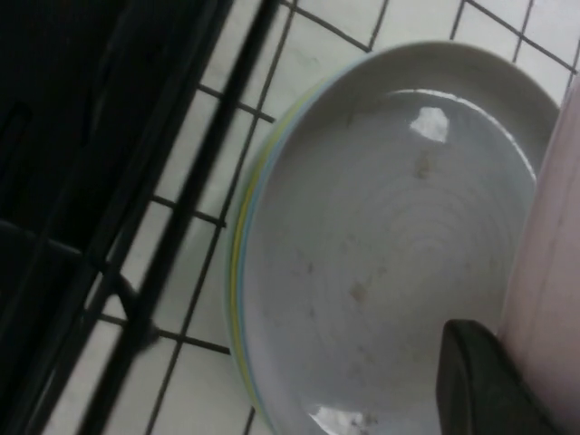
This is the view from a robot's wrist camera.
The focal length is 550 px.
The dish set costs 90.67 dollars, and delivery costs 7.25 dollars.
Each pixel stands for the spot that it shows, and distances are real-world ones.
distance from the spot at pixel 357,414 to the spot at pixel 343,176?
~10.4 centimetres
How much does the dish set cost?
The dish set costs 90.67 dollars.
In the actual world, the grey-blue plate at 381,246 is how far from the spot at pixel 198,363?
~9.9 centimetres
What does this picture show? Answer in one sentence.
It shows a round, pale grey dish on a white tiled surface, next to a black rack-like object.
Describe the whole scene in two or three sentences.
A pale grey round dish with yellow and bluish edges showing along its side sits on white tiles with dark grout lines. A black object with long bars fills the left side. On the right, a blurry pinkish object and a dark piece that looks like part of the gripper cover some of the dish.
